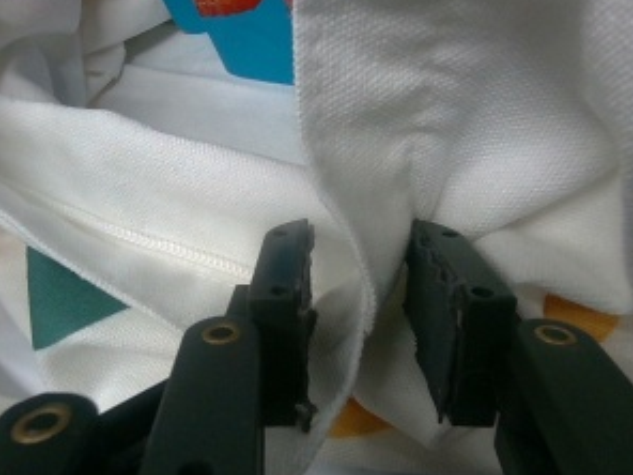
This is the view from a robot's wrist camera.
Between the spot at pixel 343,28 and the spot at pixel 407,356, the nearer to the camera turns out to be the spot at pixel 343,28.
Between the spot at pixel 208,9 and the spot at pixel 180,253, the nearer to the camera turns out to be the spot at pixel 180,253.
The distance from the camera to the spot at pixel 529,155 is 9 cm.
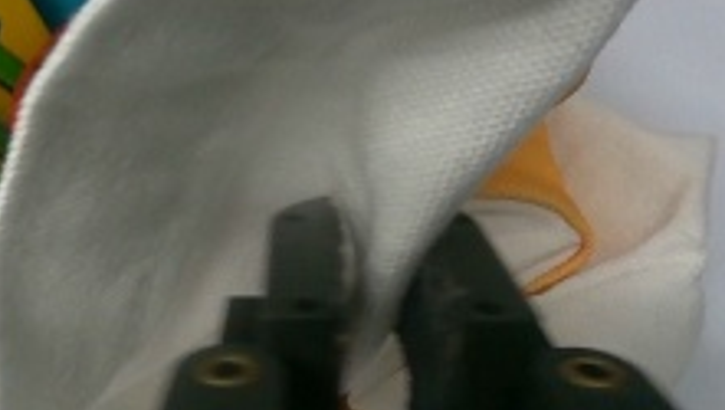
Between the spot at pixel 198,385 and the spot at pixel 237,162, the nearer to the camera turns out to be the spot at pixel 198,385.
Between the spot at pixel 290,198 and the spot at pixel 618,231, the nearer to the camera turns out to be the spot at pixel 290,198.
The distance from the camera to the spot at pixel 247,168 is 10 cm.
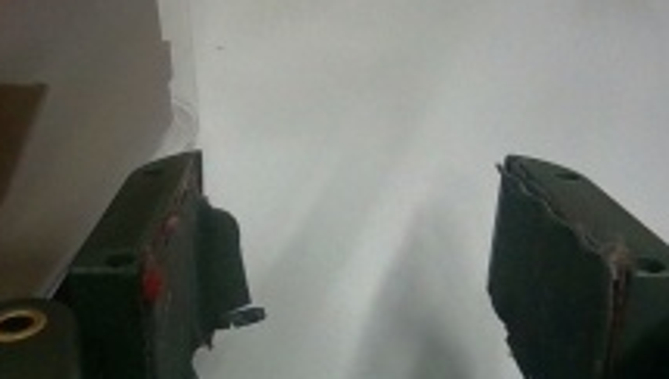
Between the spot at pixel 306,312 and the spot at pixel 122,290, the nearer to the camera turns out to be the spot at pixel 122,290.
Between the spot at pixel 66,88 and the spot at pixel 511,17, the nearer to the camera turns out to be the spot at pixel 66,88.
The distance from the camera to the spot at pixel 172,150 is 13 cm.
